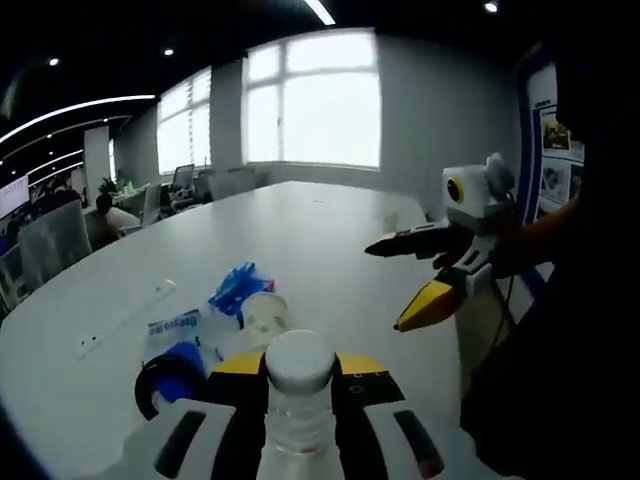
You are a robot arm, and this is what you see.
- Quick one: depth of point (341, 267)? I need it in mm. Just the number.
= 482
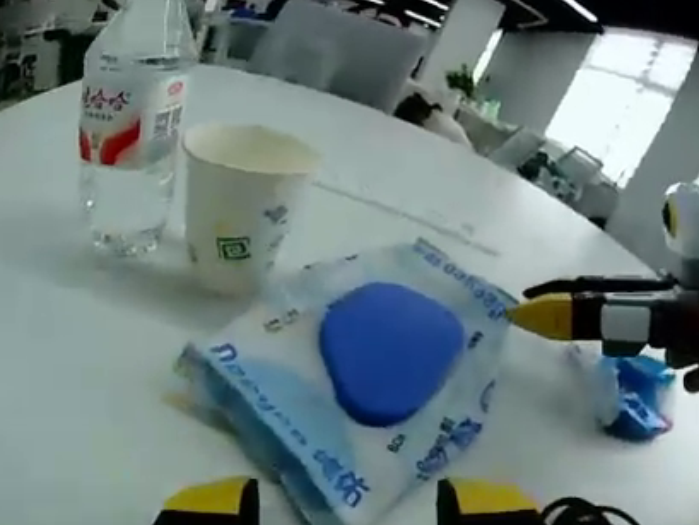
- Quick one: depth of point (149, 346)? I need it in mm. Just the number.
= 161
